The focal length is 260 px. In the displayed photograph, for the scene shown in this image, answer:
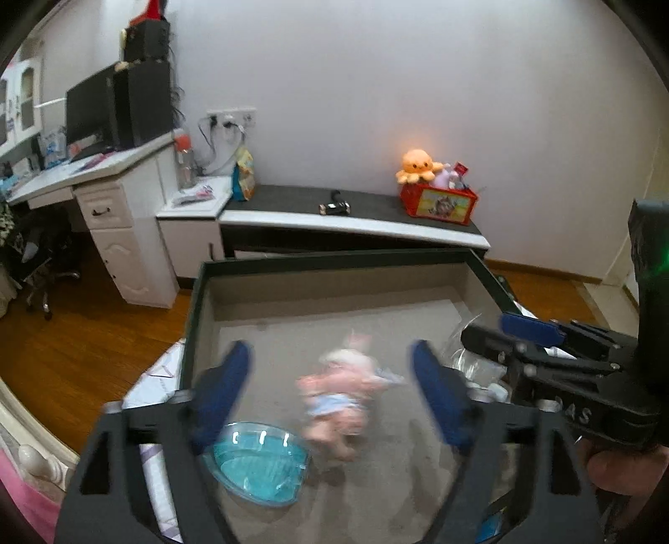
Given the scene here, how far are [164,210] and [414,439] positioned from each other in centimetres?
115.3

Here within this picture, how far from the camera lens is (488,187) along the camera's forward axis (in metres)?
1.193

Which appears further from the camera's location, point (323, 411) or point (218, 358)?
point (218, 358)

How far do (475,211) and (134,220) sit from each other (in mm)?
1689

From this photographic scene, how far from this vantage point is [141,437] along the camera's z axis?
5.4cm

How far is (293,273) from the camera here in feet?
0.764

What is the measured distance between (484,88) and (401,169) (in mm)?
650

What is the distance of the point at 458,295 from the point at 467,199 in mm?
964

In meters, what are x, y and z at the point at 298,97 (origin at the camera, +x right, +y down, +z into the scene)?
(-0.132, -0.788, 0.942)

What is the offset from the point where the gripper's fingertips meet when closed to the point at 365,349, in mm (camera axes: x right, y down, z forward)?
(33, 30, 87)

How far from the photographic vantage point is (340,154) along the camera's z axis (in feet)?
3.699

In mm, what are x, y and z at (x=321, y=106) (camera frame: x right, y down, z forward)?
(-31, -751, 973)

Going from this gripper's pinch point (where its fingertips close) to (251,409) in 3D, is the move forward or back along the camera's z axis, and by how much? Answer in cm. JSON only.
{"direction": "forward", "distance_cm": 3.8}

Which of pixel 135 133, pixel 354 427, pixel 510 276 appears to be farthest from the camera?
pixel 510 276

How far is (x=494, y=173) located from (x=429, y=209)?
0.542 meters

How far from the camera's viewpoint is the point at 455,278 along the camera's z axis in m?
0.274

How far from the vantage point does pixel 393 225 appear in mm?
1011

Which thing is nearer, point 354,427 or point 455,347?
point 354,427

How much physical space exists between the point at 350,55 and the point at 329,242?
2.774ft

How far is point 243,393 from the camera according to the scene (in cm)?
17.7

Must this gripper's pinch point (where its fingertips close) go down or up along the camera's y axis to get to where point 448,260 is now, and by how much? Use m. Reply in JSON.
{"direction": "up", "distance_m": 0.050}

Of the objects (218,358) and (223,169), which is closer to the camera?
(218,358)

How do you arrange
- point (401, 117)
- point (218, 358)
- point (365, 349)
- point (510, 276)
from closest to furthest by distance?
point (218, 358), point (365, 349), point (401, 117), point (510, 276)

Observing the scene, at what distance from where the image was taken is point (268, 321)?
23.3 centimetres

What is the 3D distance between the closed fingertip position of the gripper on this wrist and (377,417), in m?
0.094

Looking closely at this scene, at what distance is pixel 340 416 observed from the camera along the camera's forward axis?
0.136 m

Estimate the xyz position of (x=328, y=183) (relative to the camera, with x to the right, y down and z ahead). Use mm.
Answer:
(-1, -455, 1222)
